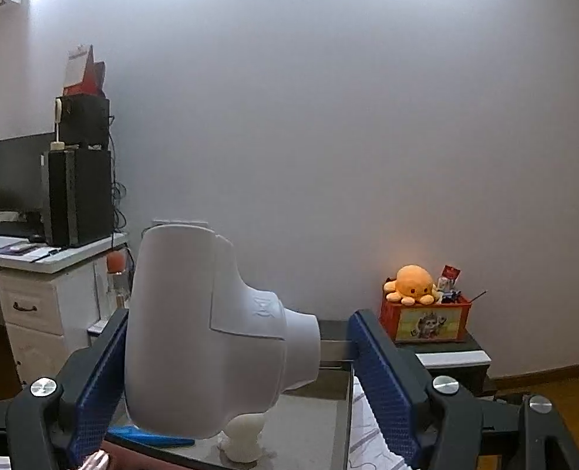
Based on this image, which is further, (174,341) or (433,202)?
(433,202)

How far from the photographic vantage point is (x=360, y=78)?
129.1cm

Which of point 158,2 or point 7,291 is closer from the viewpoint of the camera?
point 7,291

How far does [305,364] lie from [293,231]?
4.305ft

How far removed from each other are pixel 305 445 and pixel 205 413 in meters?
0.35

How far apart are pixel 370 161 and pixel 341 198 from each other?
0.18 metres

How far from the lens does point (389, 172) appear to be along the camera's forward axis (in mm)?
1350

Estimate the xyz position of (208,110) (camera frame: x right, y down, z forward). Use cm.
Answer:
(-31.0, -49.3, 134.2)

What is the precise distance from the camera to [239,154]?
4.491 feet

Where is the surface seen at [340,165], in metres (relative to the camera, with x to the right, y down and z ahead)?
(0.196, -0.263, 1.355)

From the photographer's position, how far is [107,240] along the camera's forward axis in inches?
50.59

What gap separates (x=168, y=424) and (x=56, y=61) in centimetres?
187.4

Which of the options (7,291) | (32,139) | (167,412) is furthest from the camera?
(32,139)

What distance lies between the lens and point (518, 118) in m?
1.27

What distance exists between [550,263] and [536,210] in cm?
26.6

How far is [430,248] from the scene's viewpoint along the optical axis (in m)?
1.39

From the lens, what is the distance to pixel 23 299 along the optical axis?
0.95 metres

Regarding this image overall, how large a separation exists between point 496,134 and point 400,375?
154.3cm

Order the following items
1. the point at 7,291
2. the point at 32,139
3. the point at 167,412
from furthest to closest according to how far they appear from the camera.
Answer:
the point at 32,139
the point at 7,291
the point at 167,412

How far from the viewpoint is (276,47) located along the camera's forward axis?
1.28 meters

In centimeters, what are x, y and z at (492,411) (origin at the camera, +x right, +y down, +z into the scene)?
(5.1, 4.2, 7.1)

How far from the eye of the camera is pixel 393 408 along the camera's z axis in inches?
3.05

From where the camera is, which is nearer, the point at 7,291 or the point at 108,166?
the point at 7,291
